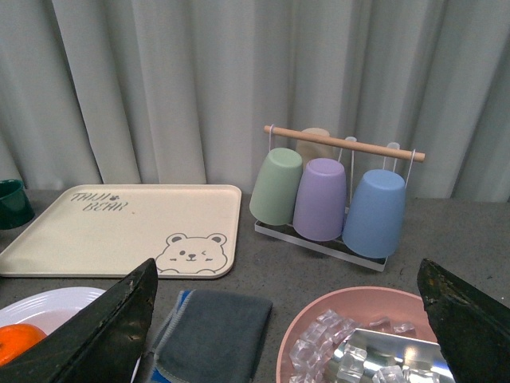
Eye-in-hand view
If I add a logo on one half, which half makes it overlap the orange seen at (20, 337), right or left? -> Left
When adding a border on one side to centre the plate seen at (365, 303), which side is left without a border, left or right? -> Left
